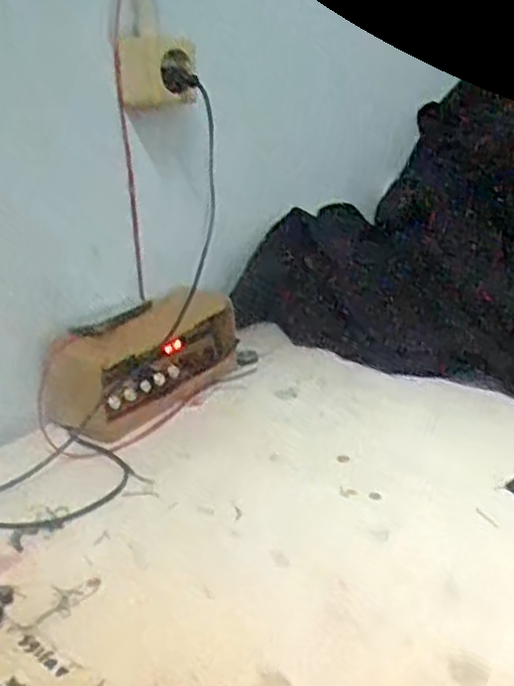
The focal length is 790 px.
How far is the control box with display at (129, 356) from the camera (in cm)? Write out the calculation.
Endpoints: (42, 407), (236, 328)
Real size ≈ 19.6 cm
Apparent size = √((236 - 42)² + (407 - 328)²) = 209 px
Depth = focal length · real size / apparent size = 790 · 19.6 / 209 = 74.1 cm
